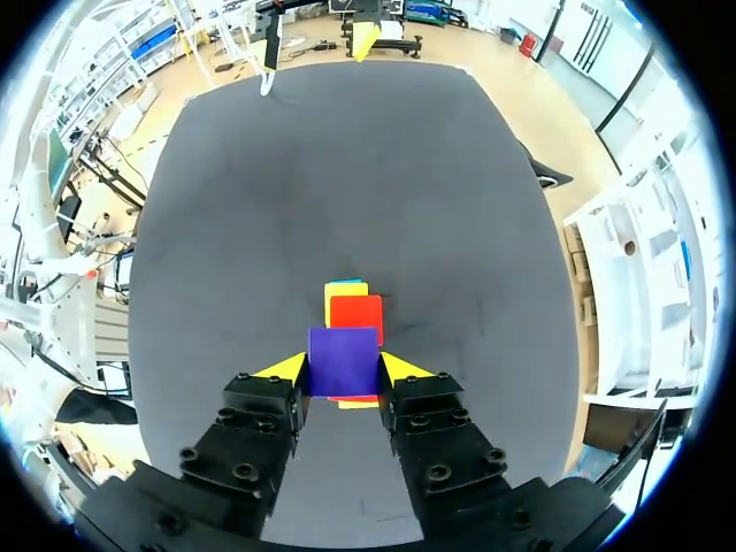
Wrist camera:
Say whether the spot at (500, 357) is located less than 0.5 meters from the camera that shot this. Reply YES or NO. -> YES
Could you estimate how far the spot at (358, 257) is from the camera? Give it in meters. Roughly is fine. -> 0.27 meters
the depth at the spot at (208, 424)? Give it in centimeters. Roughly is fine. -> 22 centimeters
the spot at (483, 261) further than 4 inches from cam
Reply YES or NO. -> YES
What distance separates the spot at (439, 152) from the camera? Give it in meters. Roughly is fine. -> 0.31 meters
